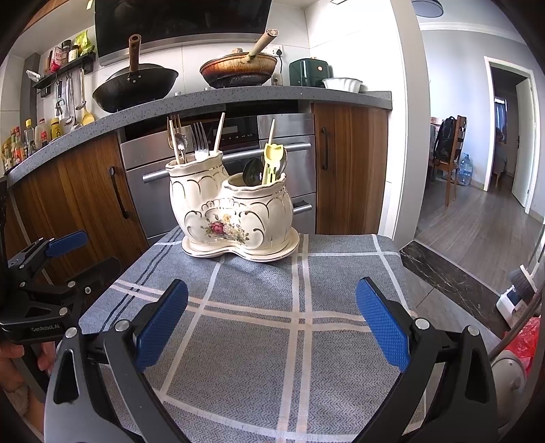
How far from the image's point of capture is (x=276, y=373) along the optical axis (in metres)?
0.154

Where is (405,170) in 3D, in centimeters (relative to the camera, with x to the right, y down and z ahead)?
(61.1, -24.1, 77.9)

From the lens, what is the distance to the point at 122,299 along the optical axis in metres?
0.237

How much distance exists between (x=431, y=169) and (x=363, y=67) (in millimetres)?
1798

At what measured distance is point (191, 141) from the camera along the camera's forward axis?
0.507m

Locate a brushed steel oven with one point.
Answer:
[290, 164]

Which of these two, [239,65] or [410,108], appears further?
[410,108]

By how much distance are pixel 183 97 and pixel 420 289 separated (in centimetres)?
116.5

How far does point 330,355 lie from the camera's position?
0.532ft

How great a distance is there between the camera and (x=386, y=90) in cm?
69.5

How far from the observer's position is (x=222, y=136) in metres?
0.535

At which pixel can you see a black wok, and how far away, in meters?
(136,85), 0.474 meters

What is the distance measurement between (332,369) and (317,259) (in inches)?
6.44

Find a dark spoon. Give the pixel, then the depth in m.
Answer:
[253, 172], 0.288 m

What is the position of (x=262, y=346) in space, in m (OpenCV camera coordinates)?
(-0.007, 0.121, 0.181)

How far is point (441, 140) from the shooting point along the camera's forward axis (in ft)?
4.246

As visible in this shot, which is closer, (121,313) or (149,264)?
(121,313)

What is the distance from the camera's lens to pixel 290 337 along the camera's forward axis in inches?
7.39

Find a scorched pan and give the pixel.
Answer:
[238, 70]

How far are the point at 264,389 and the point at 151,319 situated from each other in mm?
131

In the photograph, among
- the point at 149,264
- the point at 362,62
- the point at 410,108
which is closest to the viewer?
the point at 149,264
